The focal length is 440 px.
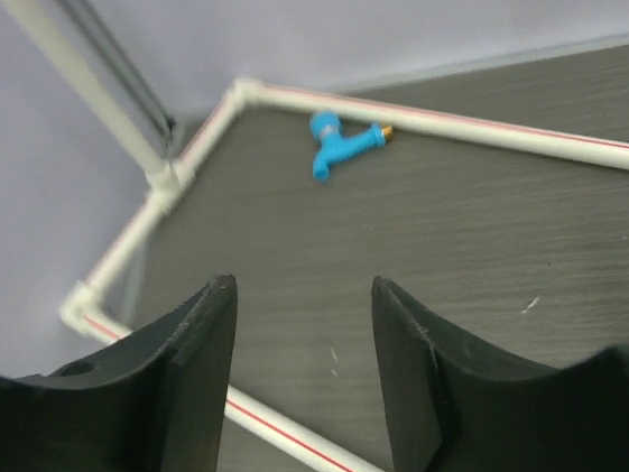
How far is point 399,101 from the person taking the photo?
0.581m

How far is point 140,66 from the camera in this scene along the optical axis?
0.639 meters

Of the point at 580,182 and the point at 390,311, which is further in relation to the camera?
the point at 580,182

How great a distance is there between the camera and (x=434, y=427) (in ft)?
0.261

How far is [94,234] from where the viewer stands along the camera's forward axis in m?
0.567

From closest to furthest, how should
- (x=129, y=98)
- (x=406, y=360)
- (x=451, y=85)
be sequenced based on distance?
1. (x=406, y=360)
2. (x=451, y=85)
3. (x=129, y=98)

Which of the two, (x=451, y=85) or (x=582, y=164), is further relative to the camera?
(x=451, y=85)

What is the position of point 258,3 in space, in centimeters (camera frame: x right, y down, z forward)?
(-7.1, -29.2, 55.0)

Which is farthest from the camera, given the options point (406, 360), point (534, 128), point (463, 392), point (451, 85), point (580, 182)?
point (451, 85)

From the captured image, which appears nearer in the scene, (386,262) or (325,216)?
(386,262)

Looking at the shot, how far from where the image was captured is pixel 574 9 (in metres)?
0.533

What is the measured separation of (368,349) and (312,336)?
0.057 m

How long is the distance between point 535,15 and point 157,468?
640 mm

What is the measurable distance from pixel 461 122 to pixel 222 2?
0.332 metres

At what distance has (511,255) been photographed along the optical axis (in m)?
0.430

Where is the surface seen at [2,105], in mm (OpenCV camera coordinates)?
(-324, -135, 451)

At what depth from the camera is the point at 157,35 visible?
23.38 inches

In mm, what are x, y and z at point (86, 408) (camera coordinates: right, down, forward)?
(-27, 20, 51)

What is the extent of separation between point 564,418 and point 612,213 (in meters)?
0.466

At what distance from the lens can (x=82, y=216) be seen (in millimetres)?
549

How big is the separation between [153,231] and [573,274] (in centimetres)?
47.8

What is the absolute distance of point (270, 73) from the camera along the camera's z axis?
63.7 centimetres

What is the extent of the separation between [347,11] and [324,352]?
16.40 inches
